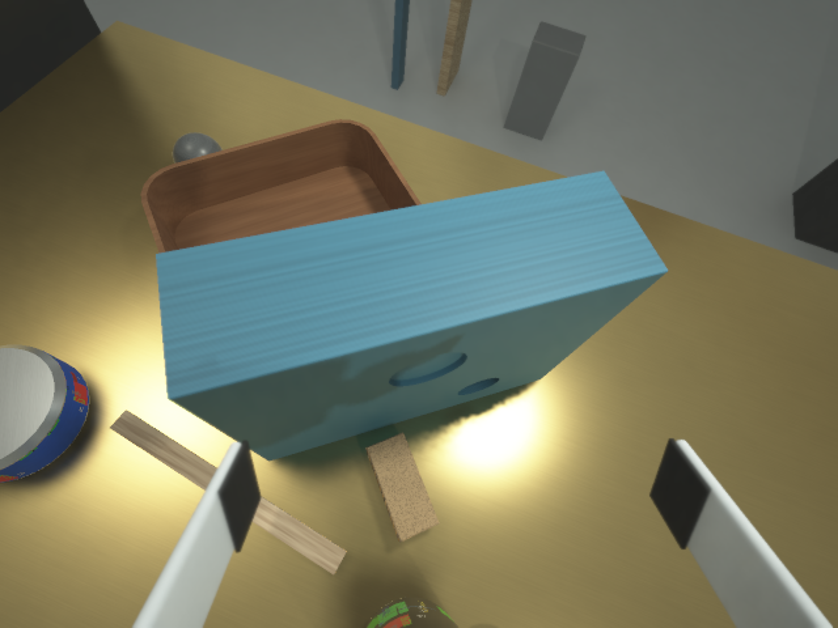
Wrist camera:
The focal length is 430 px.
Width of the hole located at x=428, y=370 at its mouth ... 1.7 in
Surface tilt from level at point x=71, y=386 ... 89°
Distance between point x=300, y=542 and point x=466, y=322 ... 7.9 in
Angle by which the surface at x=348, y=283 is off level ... 0°
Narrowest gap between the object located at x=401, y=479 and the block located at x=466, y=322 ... 0.4 in
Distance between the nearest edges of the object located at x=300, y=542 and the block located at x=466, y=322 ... 0.8 in
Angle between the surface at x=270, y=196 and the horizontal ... 1°
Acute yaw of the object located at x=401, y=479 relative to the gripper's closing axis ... 67°
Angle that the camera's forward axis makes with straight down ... 27°
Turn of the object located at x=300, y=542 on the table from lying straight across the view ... 29°
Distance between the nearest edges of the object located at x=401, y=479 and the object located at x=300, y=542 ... 1.3 in
